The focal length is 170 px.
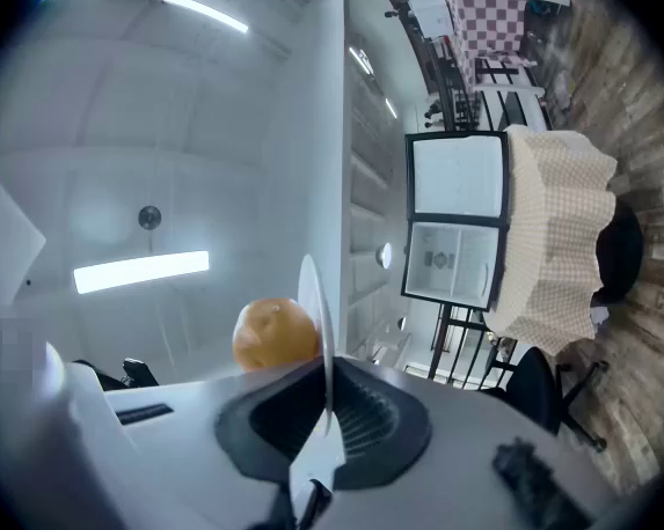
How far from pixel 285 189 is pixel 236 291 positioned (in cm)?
174.5

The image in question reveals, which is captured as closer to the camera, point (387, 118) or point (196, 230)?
point (196, 230)

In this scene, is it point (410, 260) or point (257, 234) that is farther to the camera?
point (257, 234)

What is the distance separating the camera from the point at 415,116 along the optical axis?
4769mm

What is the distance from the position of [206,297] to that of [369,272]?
4.901m

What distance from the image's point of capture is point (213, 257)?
2215 mm

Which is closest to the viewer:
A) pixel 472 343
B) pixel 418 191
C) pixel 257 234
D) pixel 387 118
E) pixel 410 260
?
pixel 418 191

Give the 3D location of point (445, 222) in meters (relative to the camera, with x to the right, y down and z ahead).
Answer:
(0.526, -0.198, 0.721)

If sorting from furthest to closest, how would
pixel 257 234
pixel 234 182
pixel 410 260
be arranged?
pixel 257 234 → pixel 234 182 → pixel 410 260

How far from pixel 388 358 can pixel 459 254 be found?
5448 mm

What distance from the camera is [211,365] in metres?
1.778

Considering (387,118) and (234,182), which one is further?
(387,118)

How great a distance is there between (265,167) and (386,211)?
471.1 centimetres

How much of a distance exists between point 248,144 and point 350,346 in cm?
560.3

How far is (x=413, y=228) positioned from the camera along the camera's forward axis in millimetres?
850

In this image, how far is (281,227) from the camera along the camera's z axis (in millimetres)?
2616

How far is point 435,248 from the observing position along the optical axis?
97.6cm

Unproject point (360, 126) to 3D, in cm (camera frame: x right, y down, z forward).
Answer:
(83.5, -398.8, 426.9)

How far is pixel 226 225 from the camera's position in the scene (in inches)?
91.46

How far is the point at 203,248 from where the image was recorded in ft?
6.835

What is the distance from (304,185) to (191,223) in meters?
1.598

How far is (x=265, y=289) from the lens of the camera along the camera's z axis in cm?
298.9

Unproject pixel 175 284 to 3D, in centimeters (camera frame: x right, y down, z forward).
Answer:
(-200.0, 23.4, 178.9)
